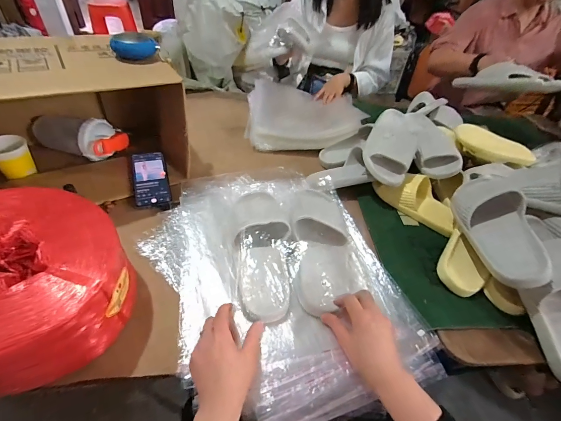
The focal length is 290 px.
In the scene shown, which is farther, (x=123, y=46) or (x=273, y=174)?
(x=273, y=174)

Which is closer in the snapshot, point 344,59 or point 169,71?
point 169,71

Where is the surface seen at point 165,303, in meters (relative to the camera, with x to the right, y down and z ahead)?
(-0.198, 0.161, 0.506)

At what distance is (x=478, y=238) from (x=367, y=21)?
990mm

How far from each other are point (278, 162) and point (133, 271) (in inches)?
19.62

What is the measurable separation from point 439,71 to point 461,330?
3.885ft

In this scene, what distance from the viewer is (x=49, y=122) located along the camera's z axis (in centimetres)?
72.6

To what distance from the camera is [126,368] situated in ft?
1.489

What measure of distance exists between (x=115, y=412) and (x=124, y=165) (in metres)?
0.780

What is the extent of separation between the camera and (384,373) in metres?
0.402

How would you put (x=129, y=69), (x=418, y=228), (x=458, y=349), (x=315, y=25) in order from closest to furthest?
(x=458, y=349)
(x=129, y=69)
(x=418, y=228)
(x=315, y=25)

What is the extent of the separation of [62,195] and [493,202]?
0.861 metres

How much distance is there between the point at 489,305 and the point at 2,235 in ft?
2.657

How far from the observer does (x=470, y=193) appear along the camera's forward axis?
2.189 feet

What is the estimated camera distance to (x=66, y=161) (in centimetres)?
73.4

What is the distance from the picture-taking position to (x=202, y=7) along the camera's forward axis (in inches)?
87.43

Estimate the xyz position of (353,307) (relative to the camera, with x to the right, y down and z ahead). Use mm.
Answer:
(113, 149, 453)

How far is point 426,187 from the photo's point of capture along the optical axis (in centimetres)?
73.3

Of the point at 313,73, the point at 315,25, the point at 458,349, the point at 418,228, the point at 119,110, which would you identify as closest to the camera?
the point at 458,349

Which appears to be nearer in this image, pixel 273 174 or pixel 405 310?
pixel 405 310

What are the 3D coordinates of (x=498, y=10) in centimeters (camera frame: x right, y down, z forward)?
(83.6, -76.5, 112.6)

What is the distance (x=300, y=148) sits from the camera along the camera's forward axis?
873 mm

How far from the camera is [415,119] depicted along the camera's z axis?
80.7cm
